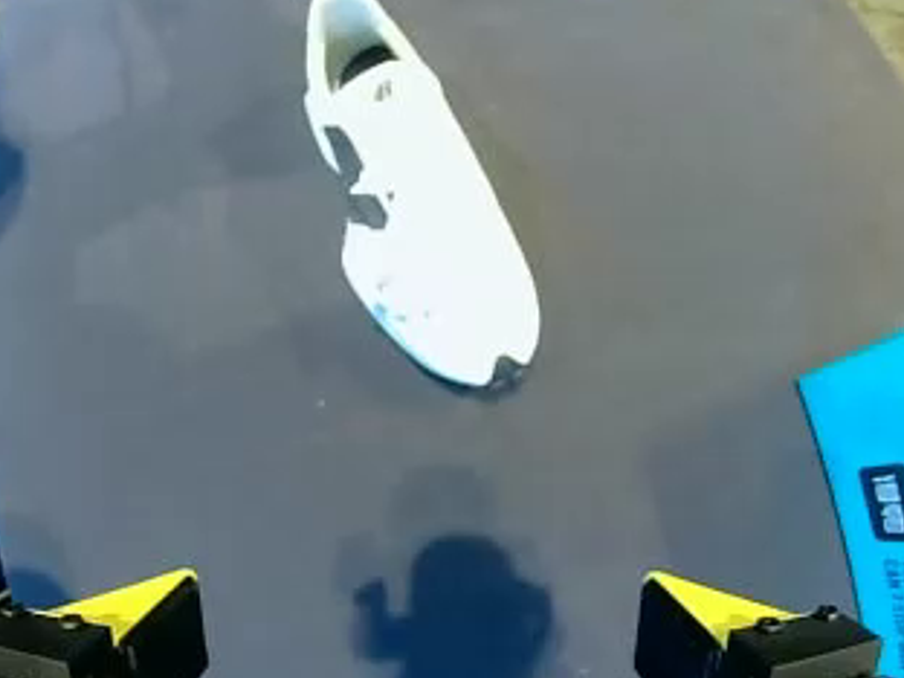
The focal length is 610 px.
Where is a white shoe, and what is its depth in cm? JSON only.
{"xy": [436, 270], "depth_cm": 36.0}
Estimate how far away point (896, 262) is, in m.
0.423
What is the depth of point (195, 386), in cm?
42.1
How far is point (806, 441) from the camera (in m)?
0.394
